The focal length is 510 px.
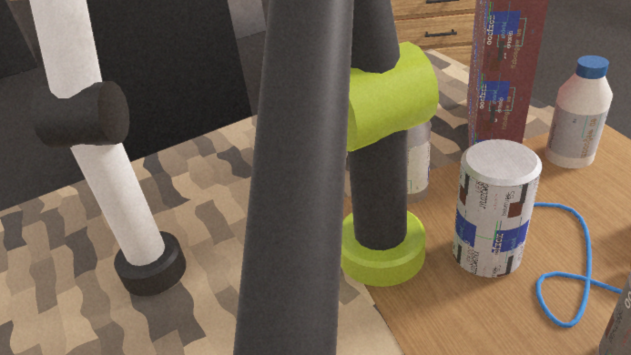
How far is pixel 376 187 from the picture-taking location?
0.441 metres

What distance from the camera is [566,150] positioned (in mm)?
596

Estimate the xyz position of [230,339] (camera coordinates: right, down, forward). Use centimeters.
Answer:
(-7.9, 15.1, 46.9)

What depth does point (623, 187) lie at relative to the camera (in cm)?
57.3

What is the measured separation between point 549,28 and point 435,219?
2240mm

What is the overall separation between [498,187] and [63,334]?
0.433 meters

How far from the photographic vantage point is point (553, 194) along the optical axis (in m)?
0.576

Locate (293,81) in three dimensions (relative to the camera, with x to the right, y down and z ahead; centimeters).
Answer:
(-1.2, -5.2, 27.5)

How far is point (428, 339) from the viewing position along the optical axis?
446 mm

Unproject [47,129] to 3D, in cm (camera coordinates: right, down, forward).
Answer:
(-21.3, -3.8, 40.4)

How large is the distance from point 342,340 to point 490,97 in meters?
0.302

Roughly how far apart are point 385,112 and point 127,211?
25.5cm

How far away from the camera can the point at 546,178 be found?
0.598 meters

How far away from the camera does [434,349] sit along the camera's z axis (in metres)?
0.438

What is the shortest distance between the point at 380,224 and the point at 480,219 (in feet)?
0.289

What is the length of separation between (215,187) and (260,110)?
38.8 cm

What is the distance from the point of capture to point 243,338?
0.794 ft

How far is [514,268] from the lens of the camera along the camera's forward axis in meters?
0.488
